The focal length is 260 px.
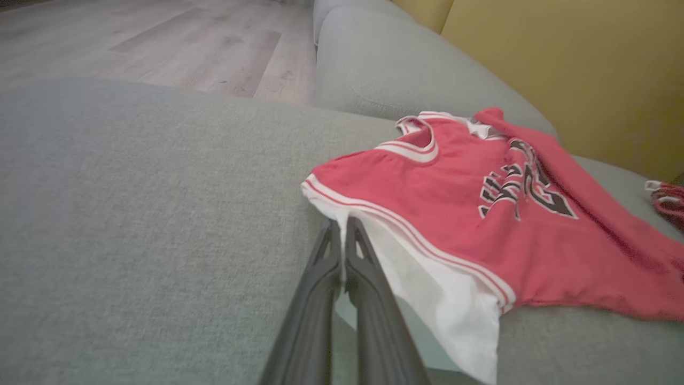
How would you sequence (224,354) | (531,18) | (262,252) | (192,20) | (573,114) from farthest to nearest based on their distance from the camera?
(192,20) → (531,18) → (573,114) → (262,252) → (224,354)

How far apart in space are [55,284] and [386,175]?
216 millimetres

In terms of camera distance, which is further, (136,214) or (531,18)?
(531,18)

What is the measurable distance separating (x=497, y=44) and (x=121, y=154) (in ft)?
3.851

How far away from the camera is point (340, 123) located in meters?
0.315

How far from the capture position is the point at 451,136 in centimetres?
32.8

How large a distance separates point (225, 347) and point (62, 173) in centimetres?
17.8

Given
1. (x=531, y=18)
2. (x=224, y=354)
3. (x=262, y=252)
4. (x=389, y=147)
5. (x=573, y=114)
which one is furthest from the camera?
(x=531, y=18)

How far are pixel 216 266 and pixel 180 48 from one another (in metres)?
1.678

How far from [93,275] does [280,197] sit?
116 mm

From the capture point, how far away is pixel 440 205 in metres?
0.220

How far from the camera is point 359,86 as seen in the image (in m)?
0.544

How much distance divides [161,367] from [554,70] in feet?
3.248

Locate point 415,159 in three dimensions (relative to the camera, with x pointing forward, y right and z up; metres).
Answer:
(0.246, 0.068, 0.043)

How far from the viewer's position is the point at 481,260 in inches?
6.90

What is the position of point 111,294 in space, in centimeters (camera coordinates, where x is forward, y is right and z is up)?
(12.9, -11.9, -4.6)

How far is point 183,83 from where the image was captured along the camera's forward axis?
108.4 centimetres

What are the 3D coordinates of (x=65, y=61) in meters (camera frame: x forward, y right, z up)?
(1.025, -1.172, 0.607)

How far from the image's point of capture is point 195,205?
0.582ft

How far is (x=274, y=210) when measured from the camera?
0.188m

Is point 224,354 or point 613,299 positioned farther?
point 613,299

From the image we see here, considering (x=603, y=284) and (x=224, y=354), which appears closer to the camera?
(x=224, y=354)

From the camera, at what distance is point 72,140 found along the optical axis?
204mm
